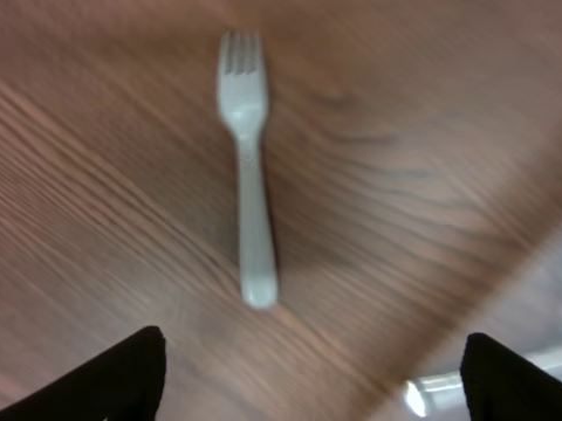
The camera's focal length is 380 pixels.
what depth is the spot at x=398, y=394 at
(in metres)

It's roughly 0.245 metres from the lens.

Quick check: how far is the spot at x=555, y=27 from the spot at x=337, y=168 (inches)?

Approximately 5.7 inches.

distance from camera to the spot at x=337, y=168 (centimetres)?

Depth: 22.3 centimetres.

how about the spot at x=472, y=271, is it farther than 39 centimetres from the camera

Nope.

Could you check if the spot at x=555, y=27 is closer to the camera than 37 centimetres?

Yep.

